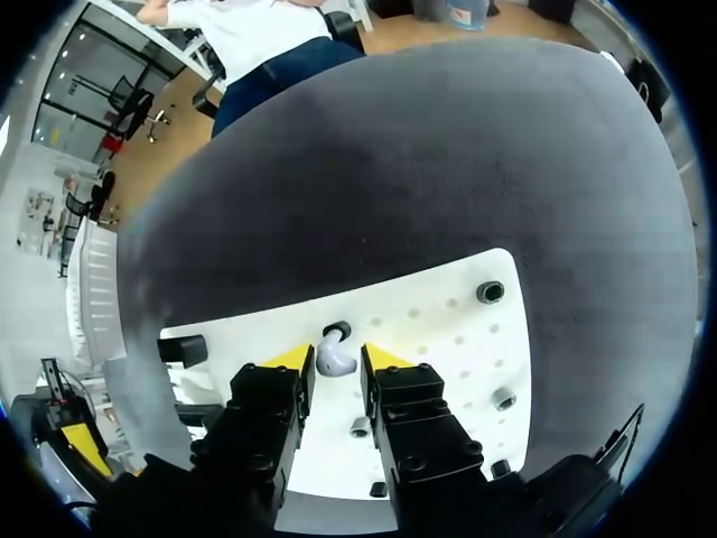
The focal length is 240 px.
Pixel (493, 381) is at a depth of 98 millimeters.
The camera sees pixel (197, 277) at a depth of 178 millimeters.
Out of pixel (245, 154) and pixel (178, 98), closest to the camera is pixel (245, 154).
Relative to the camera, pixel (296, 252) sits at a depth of 148 millimeters.
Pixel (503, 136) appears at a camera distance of 113 millimeters.
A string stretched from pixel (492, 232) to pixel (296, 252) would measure 118 millimeters.
